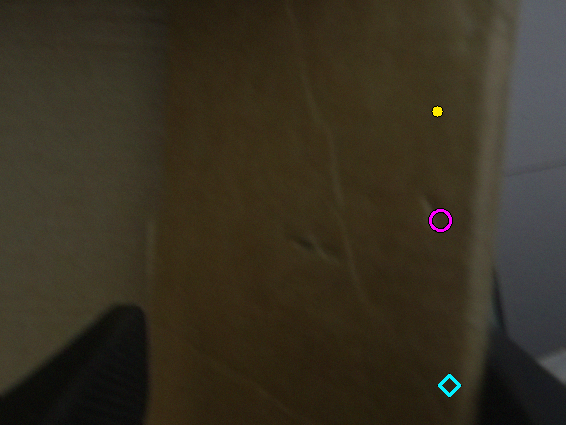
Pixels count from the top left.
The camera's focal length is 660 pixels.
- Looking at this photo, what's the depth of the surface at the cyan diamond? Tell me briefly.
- Maybe 98 millimetres.
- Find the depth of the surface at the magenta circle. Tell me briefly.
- 97 millimetres, roughly.
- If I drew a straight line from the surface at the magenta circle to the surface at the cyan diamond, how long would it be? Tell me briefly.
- Best guess: 24 millimetres.
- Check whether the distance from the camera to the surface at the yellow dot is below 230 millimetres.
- Yep
